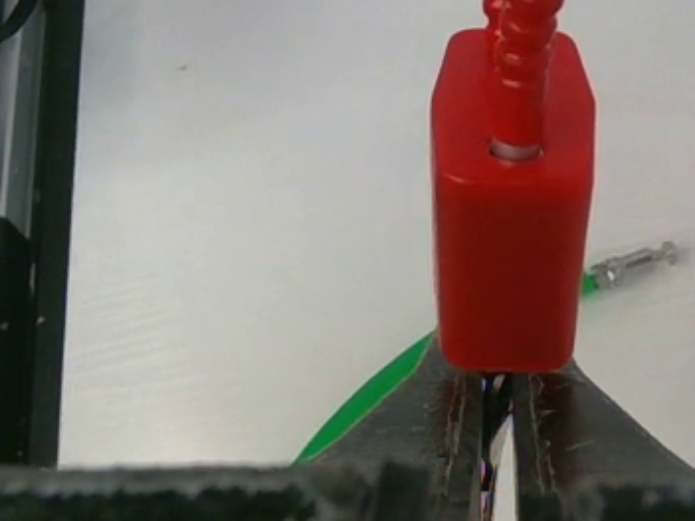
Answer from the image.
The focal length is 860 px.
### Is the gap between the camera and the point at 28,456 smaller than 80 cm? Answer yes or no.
yes

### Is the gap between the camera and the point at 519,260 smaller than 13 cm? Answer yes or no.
yes

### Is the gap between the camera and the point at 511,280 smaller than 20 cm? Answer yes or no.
yes

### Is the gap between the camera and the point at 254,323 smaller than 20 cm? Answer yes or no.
no

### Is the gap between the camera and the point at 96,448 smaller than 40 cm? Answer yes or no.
yes

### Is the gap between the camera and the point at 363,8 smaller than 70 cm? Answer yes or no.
yes

